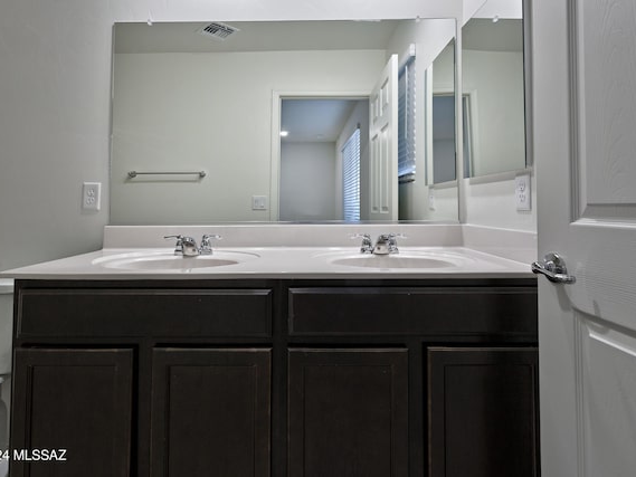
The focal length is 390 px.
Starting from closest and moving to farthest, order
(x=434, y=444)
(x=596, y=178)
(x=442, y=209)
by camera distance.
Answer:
(x=596, y=178)
(x=434, y=444)
(x=442, y=209)

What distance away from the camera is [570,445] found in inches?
29.9

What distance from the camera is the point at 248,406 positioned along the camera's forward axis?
1024 mm

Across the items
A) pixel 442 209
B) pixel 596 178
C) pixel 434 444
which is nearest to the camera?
pixel 596 178

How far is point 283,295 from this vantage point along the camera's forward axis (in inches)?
42.0

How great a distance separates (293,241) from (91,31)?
123cm

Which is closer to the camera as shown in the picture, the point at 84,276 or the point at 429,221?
the point at 84,276

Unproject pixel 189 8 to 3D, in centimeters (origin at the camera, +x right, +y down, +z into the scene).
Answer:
(-56, -100, 172)

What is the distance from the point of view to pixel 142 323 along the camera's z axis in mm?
1052

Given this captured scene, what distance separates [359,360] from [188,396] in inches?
17.8

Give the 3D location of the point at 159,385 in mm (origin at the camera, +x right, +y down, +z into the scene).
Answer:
(-412, 384, 1033)

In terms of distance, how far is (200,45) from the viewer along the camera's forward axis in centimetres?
171

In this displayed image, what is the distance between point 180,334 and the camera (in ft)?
3.45

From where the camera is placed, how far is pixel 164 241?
1662 millimetres

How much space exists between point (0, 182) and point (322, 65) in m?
1.37

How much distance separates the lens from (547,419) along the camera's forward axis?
839 millimetres

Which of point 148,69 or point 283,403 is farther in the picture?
point 148,69

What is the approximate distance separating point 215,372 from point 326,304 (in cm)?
34

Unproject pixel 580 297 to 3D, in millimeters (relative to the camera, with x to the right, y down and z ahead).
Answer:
(491, 111, 725)

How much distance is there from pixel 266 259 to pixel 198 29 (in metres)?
1.10

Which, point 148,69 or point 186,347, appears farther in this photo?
point 148,69

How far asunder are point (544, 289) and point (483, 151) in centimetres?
77

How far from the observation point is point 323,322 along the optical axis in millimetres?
1049
